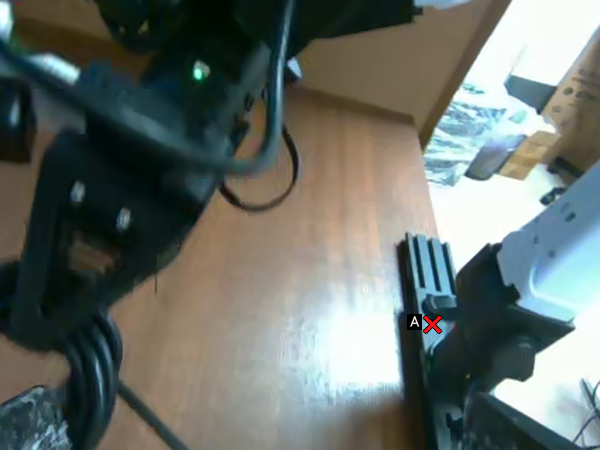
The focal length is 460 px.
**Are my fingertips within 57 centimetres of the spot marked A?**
Yes.

